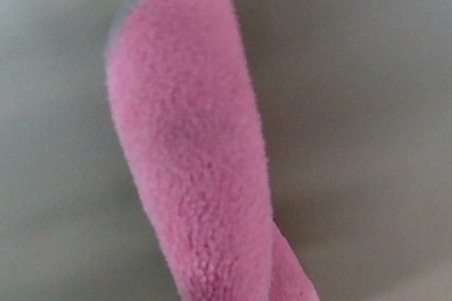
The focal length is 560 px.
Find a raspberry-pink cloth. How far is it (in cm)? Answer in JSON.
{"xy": [178, 80], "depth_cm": 15.0}
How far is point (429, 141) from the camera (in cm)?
24.2
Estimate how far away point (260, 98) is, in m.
0.238
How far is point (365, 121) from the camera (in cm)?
24.1
